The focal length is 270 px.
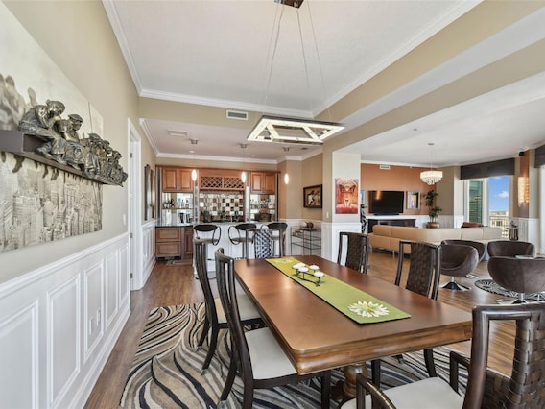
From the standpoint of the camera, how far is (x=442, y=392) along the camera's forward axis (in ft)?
4.14

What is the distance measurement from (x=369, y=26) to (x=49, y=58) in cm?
271

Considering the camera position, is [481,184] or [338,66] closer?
[338,66]

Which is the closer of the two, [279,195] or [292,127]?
[292,127]

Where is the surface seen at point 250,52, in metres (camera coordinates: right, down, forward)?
(-0.25, -1.81, 3.20)

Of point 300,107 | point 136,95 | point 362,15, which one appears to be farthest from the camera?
point 300,107

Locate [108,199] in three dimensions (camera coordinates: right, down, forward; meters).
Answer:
(-1.56, -0.05, 2.62)

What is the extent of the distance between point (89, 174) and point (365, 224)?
850cm

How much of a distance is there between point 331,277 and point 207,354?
1244 mm

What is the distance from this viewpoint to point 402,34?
2.80 m

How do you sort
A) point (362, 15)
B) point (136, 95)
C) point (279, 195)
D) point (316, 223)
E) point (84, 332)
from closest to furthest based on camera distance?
point (84, 332) < point (362, 15) < point (136, 95) < point (316, 223) < point (279, 195)

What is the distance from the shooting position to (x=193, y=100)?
14.8 feet

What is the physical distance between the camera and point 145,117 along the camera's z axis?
4.33m

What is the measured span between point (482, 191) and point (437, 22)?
937cm

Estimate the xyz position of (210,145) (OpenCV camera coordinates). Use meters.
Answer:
(-1.47, -1.40, 6.46)

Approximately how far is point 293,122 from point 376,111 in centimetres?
207

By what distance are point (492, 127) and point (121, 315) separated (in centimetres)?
738

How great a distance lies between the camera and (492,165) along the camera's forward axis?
862 centimetres

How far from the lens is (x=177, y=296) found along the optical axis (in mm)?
4215

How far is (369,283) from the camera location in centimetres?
213

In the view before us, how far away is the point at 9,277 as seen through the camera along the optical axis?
115 centimetres

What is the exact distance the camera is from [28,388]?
4.23 feet

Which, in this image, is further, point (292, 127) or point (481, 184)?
point (481, 184)
